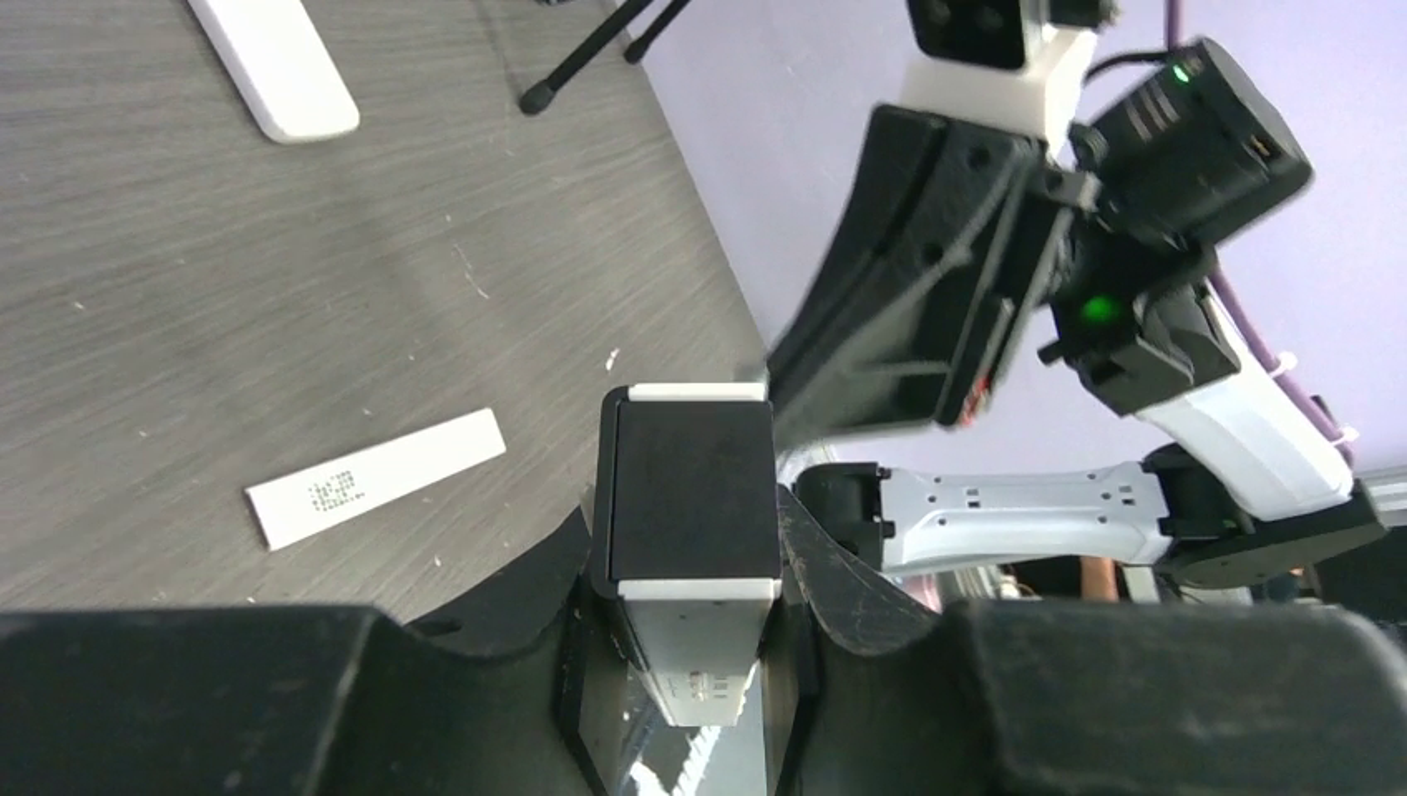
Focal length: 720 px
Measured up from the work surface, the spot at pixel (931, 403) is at 27cm.
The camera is 32cm above the work surface.
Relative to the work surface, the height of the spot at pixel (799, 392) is 24cm.
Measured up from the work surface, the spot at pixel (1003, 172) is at 31cm.
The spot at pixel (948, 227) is 29cm above the work surface.
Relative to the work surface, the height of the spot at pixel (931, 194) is 29cm.
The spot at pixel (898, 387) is 26cm above the work surface.
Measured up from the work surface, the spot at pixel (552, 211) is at 0cm.
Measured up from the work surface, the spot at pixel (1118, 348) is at 33cm.
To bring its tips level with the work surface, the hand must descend 24cm.
